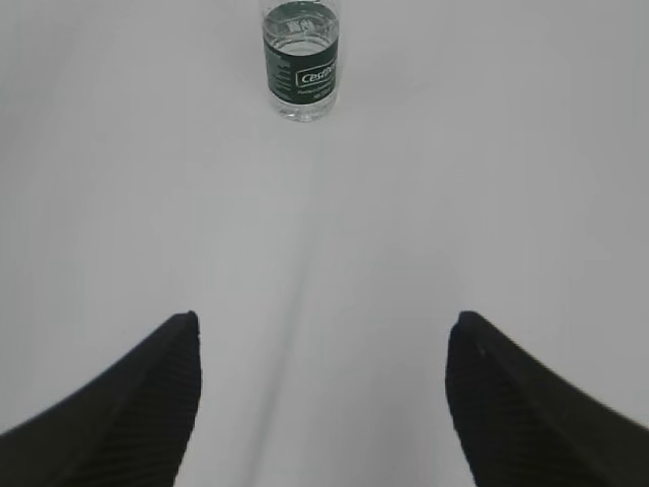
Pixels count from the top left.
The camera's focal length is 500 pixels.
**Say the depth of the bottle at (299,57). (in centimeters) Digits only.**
38.2

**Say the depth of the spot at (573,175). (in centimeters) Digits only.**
43.0

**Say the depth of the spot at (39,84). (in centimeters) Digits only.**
45.4

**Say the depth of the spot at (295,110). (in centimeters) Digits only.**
43.4

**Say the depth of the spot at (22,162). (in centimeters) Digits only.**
41.4

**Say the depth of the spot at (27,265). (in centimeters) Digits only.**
37.1

